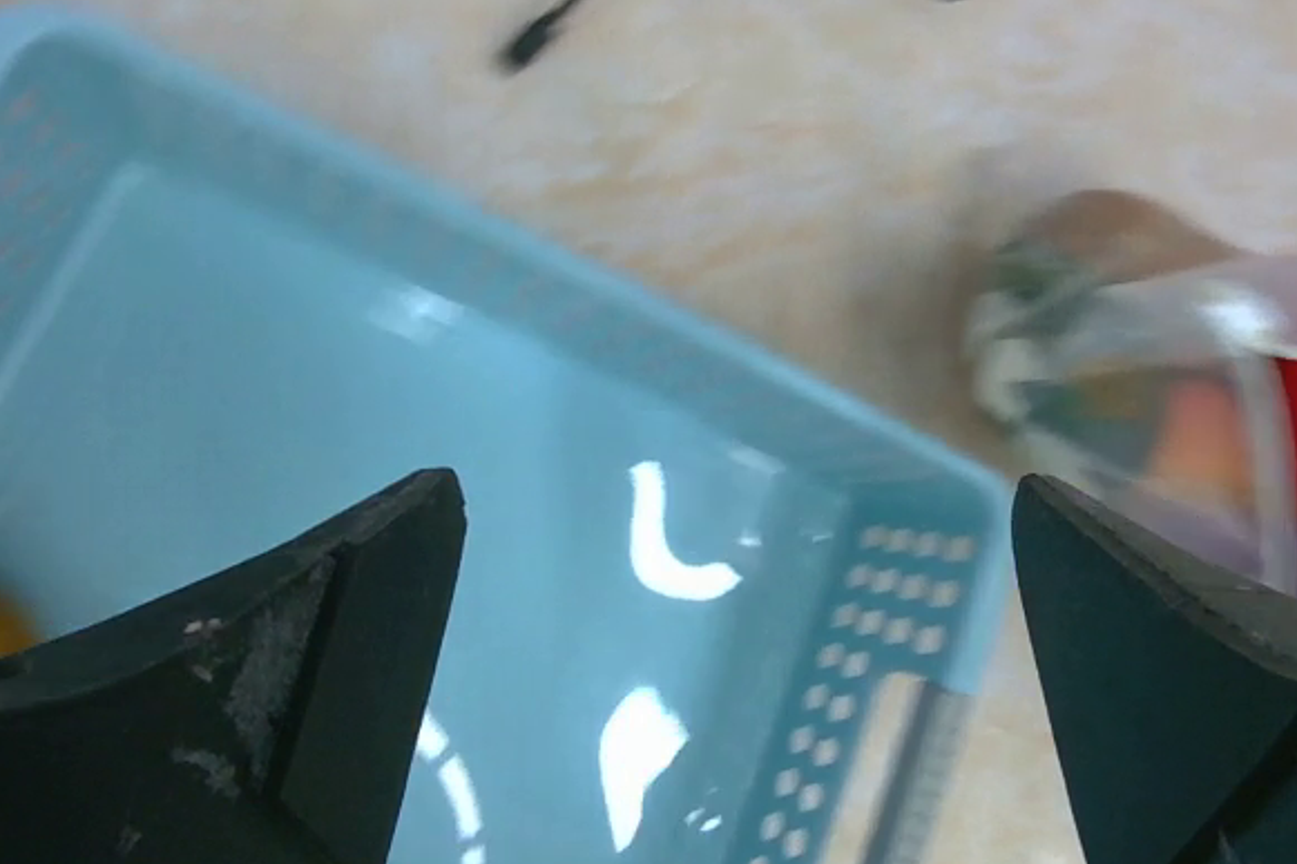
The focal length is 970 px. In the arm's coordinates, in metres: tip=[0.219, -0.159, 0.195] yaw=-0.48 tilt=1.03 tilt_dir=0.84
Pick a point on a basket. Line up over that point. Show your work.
Basket: pixel (507, 275)
Where the gripper would land: (519, 488)
Gap right in the picture: about -0.014 m
Gap up in the picture: about 0.059 m
Picture right, in the arm's axes = (cos(yaw), sin(yaw)) = (cos(-0.48), sin(-0.48)) = (0.887, -0.462)
Picture up, in the arm's axes = (-sin(yaw), cos(yaw)) = (0.462, 0.887)
Move = gap right * picture right + gap up * picture up = -0.014 * (0.887, -0.462) + 0.059 * (0.462, 0.887) = (0.015, 0.059) m
New position = tip + move = (0.219, -0.159) + (0.015, 0.059) = (0.234, -0.100) m
Distance to move = sqrt(0.015^2 + 0.059^2) = 0.061 m
Already lined up (within 0.02 m)? 0.061 >= 0.02, so no
